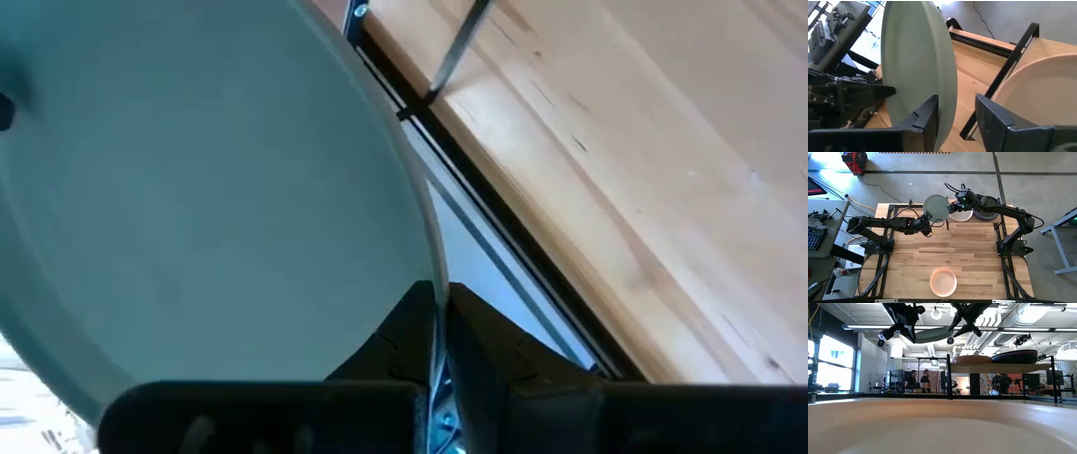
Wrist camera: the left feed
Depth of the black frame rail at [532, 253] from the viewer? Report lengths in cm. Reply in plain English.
39.7 centimetres, roughly.

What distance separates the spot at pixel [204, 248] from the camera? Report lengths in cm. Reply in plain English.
Approximately 14.2 centimetres.

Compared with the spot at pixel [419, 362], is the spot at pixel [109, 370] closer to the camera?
No

